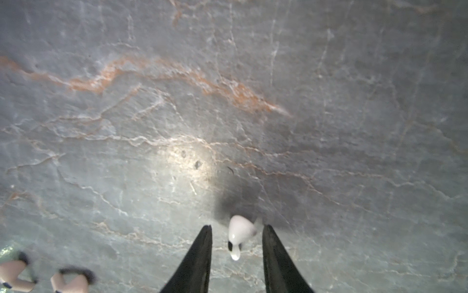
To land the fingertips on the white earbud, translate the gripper 0.4 cm to the right, 0.2 cm up and 0.2 cm forward.
